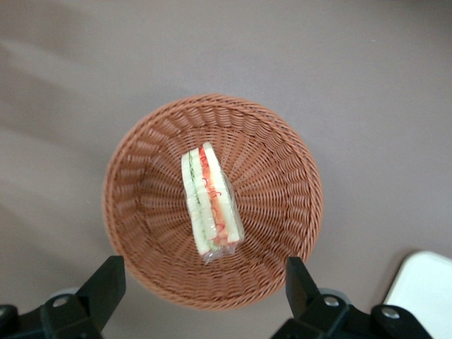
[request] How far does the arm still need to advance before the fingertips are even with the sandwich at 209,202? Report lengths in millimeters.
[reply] About 151 millimeters
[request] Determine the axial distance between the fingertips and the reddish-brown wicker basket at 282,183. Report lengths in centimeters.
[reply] About 23.9 centimeters
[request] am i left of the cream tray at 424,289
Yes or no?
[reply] Yes
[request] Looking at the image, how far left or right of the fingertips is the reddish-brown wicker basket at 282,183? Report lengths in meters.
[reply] Right: 0.094 meters
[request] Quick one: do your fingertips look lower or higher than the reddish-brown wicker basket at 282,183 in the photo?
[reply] Lower
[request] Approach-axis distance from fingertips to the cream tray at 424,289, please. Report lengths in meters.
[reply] About 0.239 meters
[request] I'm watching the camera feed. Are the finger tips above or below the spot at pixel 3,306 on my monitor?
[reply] Above
